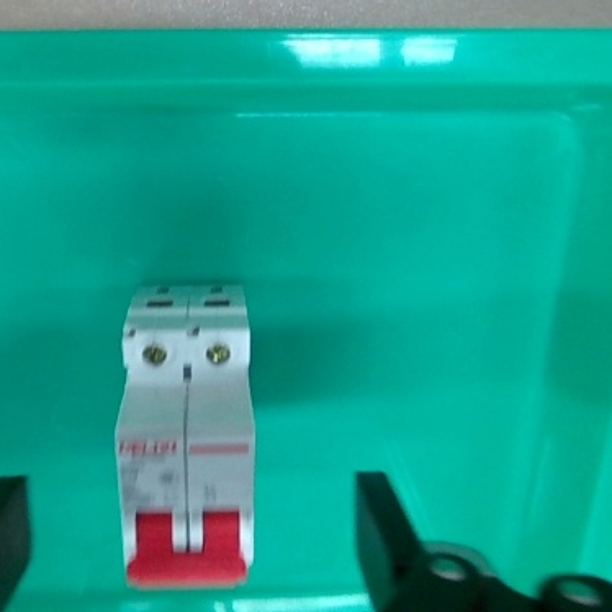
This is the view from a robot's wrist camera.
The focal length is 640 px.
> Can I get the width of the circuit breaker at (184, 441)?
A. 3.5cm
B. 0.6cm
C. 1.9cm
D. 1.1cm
A. 3.5cm
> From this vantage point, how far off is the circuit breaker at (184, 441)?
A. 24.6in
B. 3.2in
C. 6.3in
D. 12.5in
C. 6.3in
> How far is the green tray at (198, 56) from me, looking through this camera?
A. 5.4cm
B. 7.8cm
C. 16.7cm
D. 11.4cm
C. 16.7cm
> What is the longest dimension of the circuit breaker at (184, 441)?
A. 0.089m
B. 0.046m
A. 0.089m
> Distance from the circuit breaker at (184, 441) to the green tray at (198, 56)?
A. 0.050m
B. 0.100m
B. 0.100m
